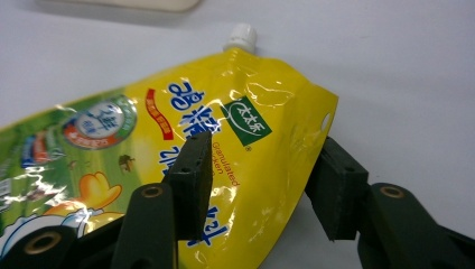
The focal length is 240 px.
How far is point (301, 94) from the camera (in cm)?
12.6
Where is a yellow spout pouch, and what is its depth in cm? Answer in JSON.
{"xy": [96, 148], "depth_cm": 14.0}
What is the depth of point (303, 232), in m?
0.122
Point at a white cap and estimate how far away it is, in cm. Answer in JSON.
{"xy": [243, 37], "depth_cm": 16.5}
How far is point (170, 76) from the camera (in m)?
0.165
